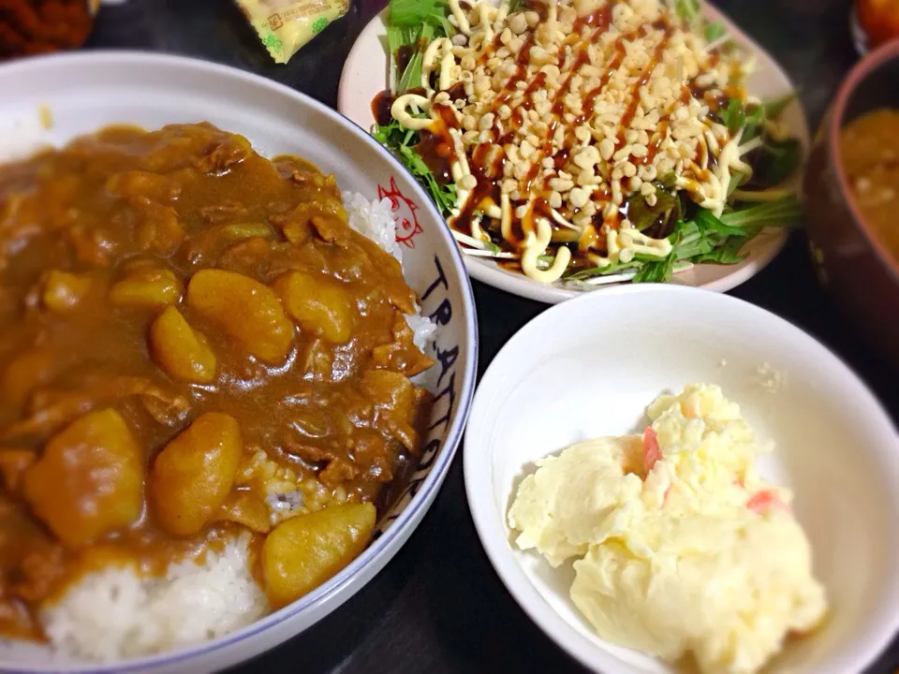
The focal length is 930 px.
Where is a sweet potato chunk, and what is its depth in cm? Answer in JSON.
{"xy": [87, 479], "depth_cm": 30.9}
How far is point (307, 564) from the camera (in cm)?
34.1
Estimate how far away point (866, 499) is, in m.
0.326
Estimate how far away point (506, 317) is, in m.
0.460
